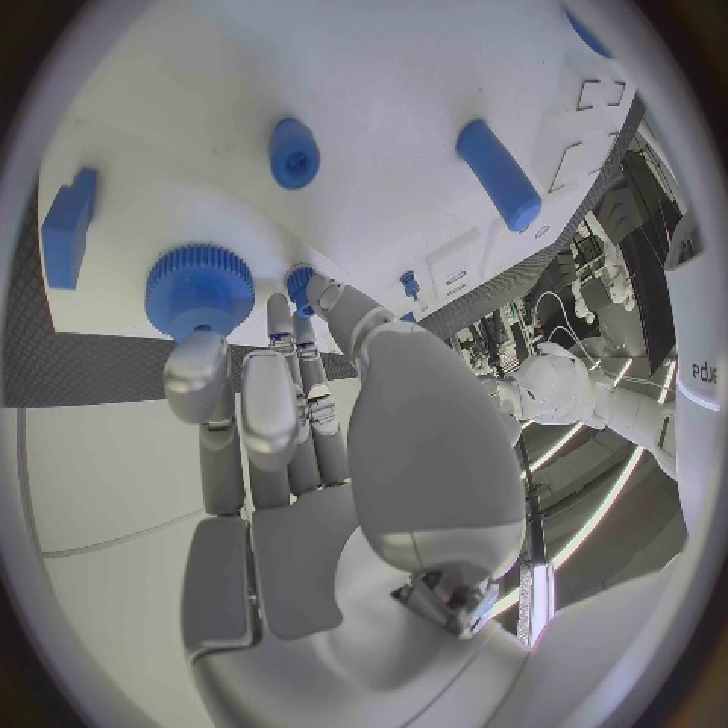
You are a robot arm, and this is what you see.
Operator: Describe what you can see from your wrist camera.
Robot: My grey and white robotic hand is reaching toward a white surface that holds several blue parts, including toothed gears and cylindrical pieces. To the right there is a room with white robotic equipment and bright strips of light. The view is round and distorted, with dark corners.
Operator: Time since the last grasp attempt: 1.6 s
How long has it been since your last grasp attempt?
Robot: 1.6 seconds
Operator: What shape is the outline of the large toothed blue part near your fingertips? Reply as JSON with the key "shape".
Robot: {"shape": "round"}
Operator: Work out how far the blue gear at x=197, y=287 is from the spot at x=251, y=299.
Robot: 1.3 in
